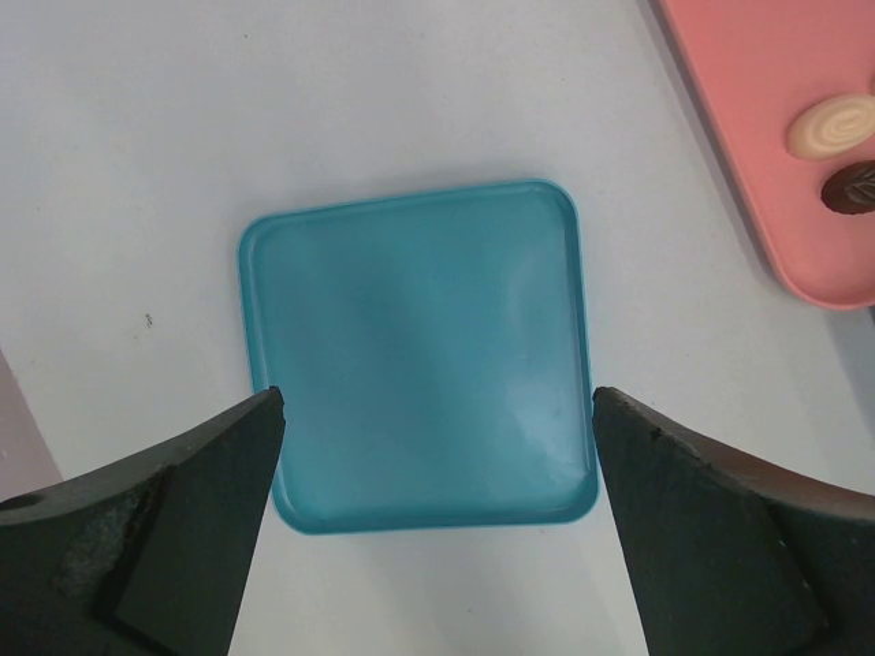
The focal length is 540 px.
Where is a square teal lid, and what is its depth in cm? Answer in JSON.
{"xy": [417, 324], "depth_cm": 29.4}
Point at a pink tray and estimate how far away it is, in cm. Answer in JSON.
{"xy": [763, 58], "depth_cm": 25.4}
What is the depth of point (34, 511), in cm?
6.8
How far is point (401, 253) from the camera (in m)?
0.29
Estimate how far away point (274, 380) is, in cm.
30.7
